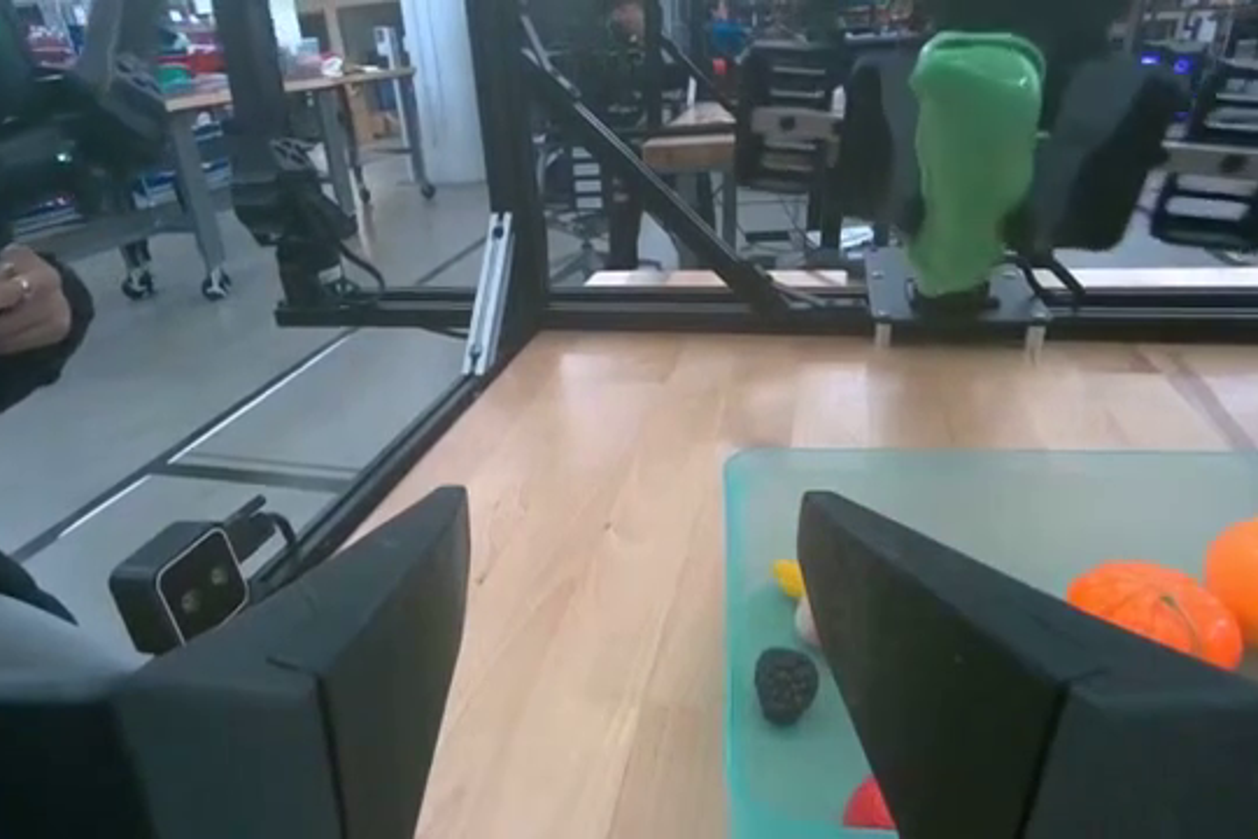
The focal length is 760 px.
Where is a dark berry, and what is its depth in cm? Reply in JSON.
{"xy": [783, 667], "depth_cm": 28.1}
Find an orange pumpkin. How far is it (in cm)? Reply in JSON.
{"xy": [1140, 595], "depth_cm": 27.2}
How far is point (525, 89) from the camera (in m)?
0.62
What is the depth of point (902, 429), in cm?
47.3
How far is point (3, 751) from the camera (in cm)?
3.5
